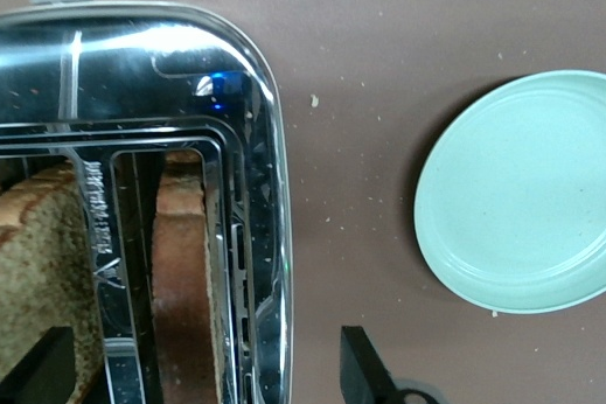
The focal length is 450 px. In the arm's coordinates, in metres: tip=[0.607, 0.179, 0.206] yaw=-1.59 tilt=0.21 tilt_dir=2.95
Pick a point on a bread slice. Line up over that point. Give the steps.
Bread slice: pixel (180, 301)
Spot straight below the gripper: (208, 336)
Offset right in the image ≈ -0.007 m
Offset up in the image ≈ 0.020 m
Image right, in the arm's axes = (cos(yaw), sin(yaw)) = (cos(-1.59), sin(-1.59)) = (-0.019, -1.000)
Image up, in the arm's axes = (-sin(yaw), cos(yaw)) = (1.000, -0.019)
Move = offset right × image right + offset up × image up = -0.007 × (-0.019, -1.000) + 0.020 × (1.000, -0.019) = (0.020, 0.007) m
New position = tip + move = (0.607, 0.179) + (0.020, 0.007) = (0.627, 0.186) m
Distance to move = √(0.020² + 0.007²) = 0.021 m
Lined up to begin with (within 0.02 m)? 0.021 ≥ 0.02, so no
